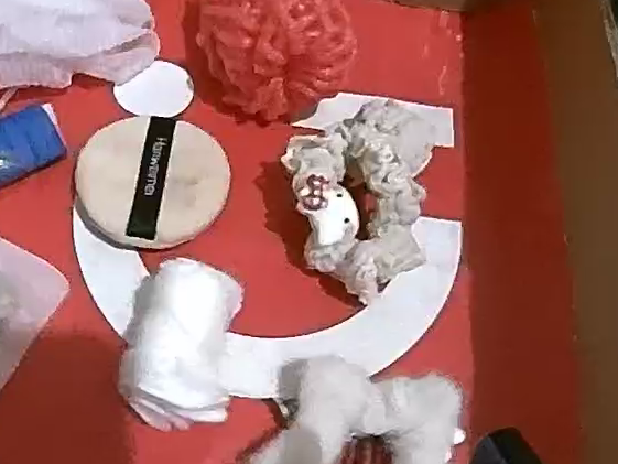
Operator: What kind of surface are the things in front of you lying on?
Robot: A red surface with white markings
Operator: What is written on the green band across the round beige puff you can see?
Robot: The band across the round beige puff is black, not green, and it has light-coloured lettering on it.
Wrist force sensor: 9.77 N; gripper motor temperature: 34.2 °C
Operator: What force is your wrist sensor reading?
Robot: My wrist force sensor is reading 9.77 N.
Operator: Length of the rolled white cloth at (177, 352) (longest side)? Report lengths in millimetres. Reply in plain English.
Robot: I make the rolled white cloth at (177, 352) about 49 mm.
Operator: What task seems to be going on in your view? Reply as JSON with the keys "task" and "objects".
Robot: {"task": "picking up or sorting small soft items", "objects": ["scrunchie", "round puff", "rolled white cloth"]}
